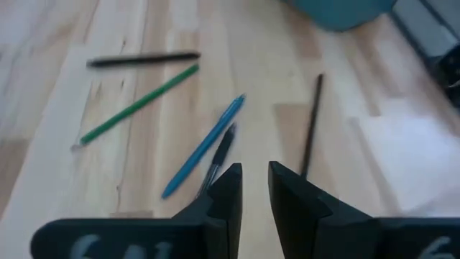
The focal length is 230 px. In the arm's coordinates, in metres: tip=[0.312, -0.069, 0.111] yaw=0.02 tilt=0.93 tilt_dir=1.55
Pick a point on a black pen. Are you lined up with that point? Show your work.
Black pen: at (219, 155)
Going straight down, the gripper lands at: (235, 226)
Offset right in the picture ≈ -0.018 m
Offset up in the picture ≈ 0.067 m
Picture right, in the arm's axes = (cos(yaw), sin(yaw)) = (cos(0.02), sin(0.02)) = (1.000, 0.020)
Picture up, in the arm's axes = (-sin(yaw), cos(yaw)) = (-0.020, 1.000)
Move = offset right × picture right + offset up × picture up = -0.018 × (1.000, 0.020) + 0.067 × (-0.020, 1.000) = (-0.019, 0.067) m
Target = tip + move = (0.312, -0.069) + (-0.019, 0.067) = (0.293, -0.002) m
Length of the move = √((-0.019)² + 0.067²) = 0.070 m
Lined up (within 0.02 m)? 0.070 ≥ 0.02, so no
